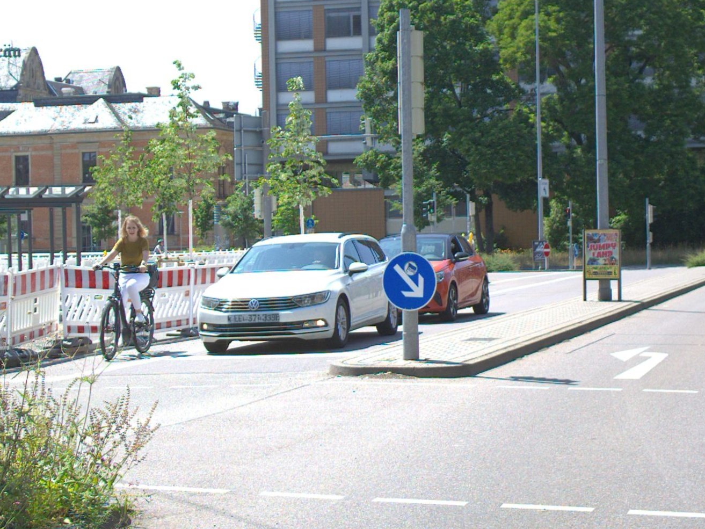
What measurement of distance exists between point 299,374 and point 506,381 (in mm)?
2590

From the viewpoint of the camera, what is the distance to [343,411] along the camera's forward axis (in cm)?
1539

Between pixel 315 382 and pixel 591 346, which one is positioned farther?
pixel 591 346

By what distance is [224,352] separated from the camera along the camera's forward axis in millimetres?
23821

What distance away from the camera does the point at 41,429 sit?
8.59 metres

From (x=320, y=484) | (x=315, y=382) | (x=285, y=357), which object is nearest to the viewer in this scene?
(x=320, y=484)

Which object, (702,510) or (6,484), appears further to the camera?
(702,510)

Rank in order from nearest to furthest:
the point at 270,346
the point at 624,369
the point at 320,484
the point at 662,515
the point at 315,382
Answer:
the point at 662,515 → the point at 320,484 → the point at 315,382 → the point at 624,369 → the point at 270,346

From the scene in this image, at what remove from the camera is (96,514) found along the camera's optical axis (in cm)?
830

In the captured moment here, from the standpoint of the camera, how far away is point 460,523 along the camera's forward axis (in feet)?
32.0

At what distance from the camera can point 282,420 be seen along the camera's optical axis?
14798 mm

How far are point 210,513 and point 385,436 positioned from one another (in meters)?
3.97

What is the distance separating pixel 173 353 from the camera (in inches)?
943

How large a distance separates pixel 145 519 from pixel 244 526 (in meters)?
0.53

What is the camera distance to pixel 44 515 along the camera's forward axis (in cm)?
850

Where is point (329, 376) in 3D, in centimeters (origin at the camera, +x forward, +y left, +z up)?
(1903, 24, -115)

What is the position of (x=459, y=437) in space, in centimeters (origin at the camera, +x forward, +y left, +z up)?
(1360, -79, -127)

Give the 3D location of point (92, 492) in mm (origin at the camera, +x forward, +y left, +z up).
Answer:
(8700, 1234, -1077)

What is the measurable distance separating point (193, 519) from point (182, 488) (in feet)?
3.92

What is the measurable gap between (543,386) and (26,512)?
32.4 ft

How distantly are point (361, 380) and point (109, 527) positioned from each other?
9.99 metres

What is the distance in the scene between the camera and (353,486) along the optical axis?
36.3 ft
